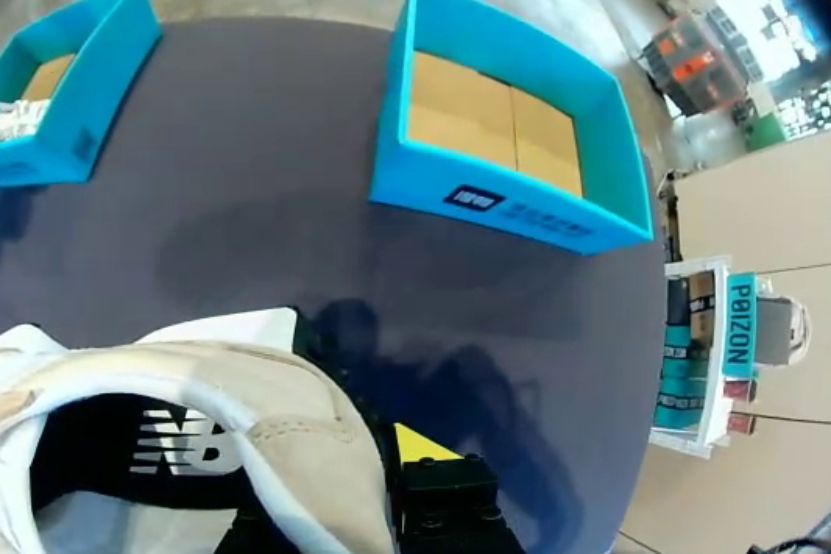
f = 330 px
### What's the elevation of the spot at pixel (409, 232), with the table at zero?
0.0cm

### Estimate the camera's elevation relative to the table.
37.3cm

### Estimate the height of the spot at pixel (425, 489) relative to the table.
29.7cm

